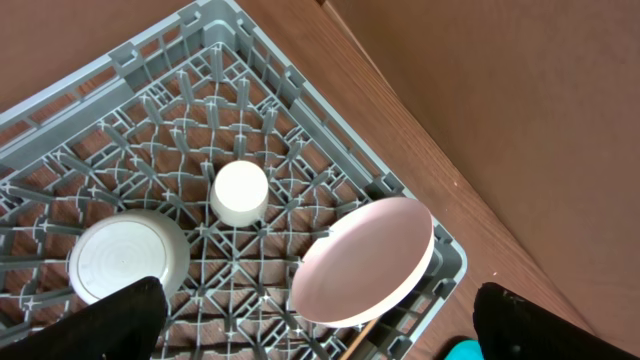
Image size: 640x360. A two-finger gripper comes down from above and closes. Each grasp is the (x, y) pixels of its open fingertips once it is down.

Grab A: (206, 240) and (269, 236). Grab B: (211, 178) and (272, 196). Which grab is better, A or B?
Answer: B

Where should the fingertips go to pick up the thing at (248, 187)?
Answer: [[203, 185], [274, 207]]

